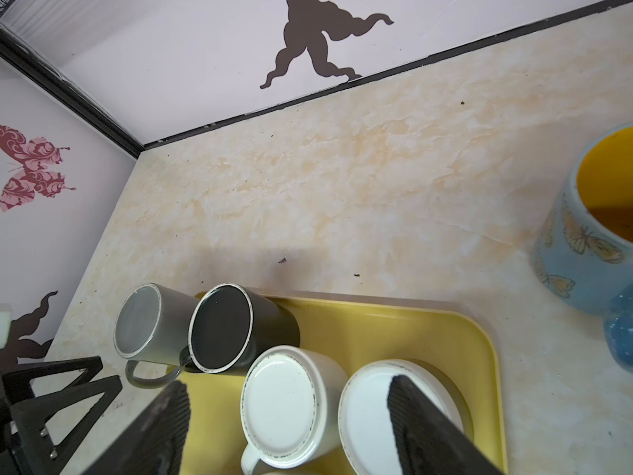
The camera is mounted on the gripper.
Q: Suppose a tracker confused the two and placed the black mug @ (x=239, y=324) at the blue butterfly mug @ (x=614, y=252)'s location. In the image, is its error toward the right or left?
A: right
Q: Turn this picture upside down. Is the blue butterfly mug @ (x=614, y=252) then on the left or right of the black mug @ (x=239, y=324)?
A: left
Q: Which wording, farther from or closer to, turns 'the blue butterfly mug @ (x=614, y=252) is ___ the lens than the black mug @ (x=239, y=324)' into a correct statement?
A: closer to
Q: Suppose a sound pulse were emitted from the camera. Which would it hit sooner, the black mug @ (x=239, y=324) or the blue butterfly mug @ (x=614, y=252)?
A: the blue butterfly mug
